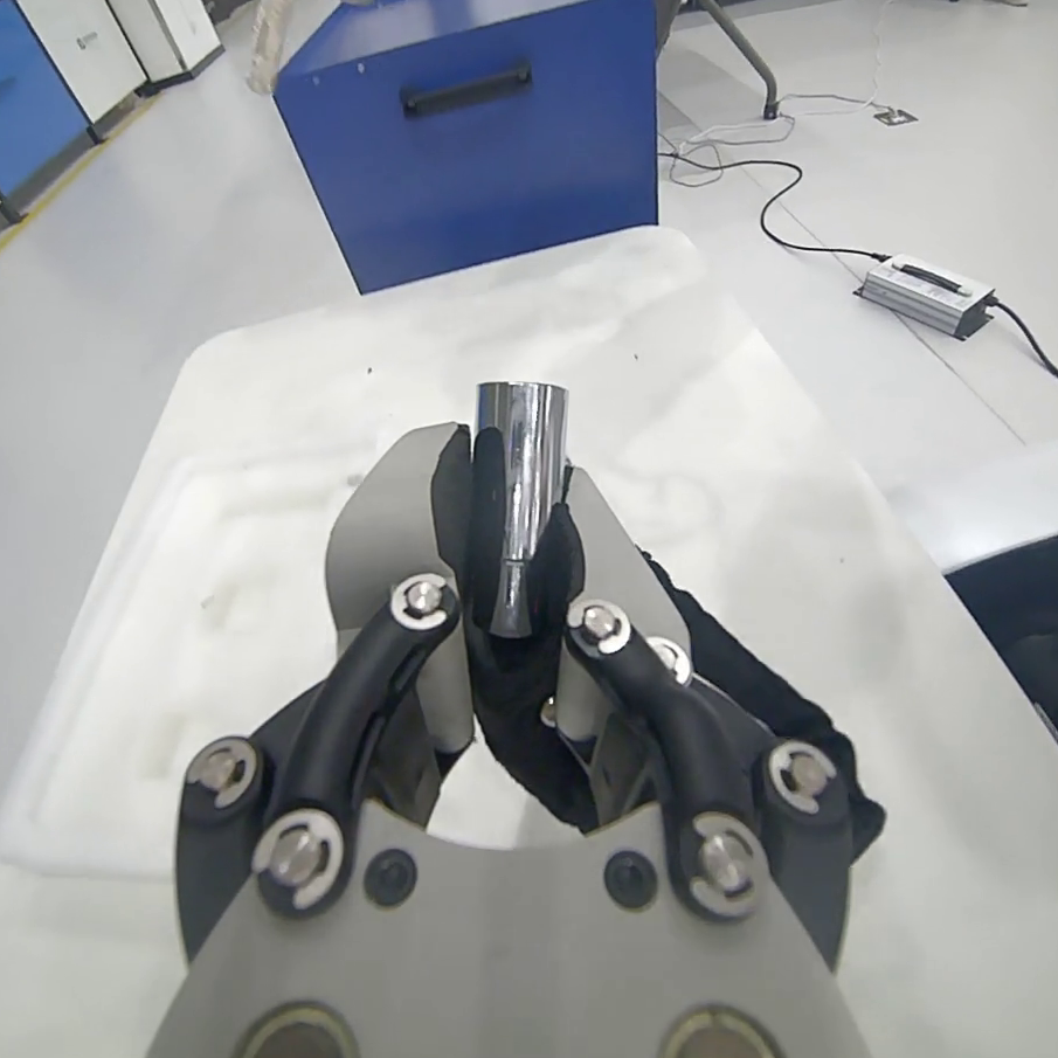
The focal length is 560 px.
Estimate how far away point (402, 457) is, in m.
0.110
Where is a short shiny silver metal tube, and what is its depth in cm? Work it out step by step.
Position in the image: (527, 416)
Endpoints: (512, 636), (523, 382)
Span in the image = √((523 - 512)² + (636 - 382)²) = 254 px
Real span ≈ 5.2 cm
Depth = focal length × real span / span in the image = 560 × 5.2 / 254 = 11.5 cm
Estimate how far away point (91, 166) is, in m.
3.744
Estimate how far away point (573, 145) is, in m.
0.626
